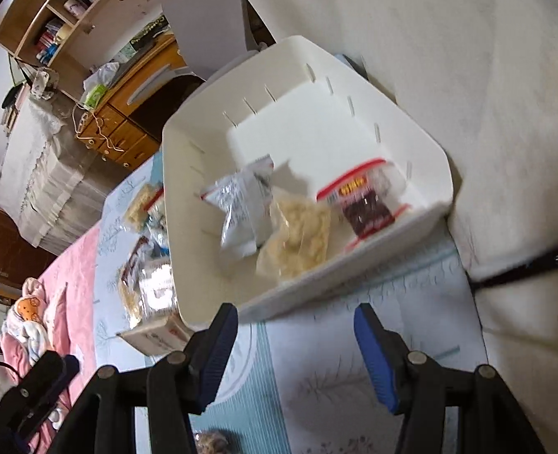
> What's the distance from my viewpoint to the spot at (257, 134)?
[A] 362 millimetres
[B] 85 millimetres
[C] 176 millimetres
[A]
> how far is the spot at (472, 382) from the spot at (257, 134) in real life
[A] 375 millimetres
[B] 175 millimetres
[A]
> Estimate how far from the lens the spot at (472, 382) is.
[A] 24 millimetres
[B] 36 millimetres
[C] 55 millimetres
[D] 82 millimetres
[C]
